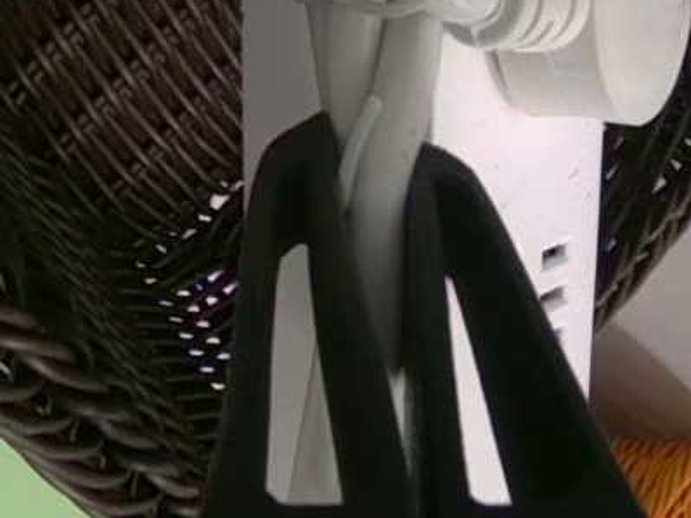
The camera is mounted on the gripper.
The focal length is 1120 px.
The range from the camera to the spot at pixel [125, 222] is 284 mm.
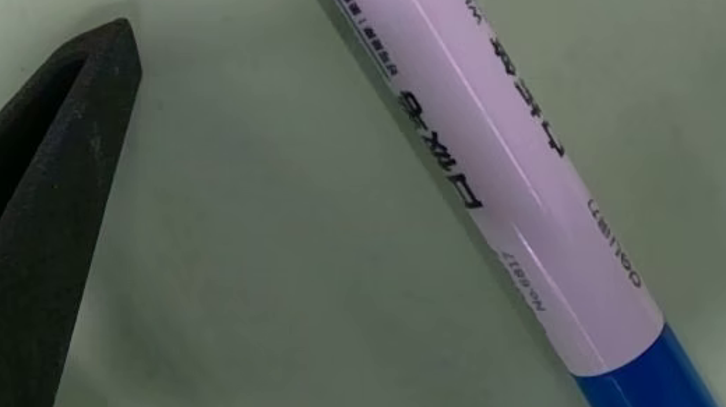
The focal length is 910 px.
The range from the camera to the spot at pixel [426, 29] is 114 mm.
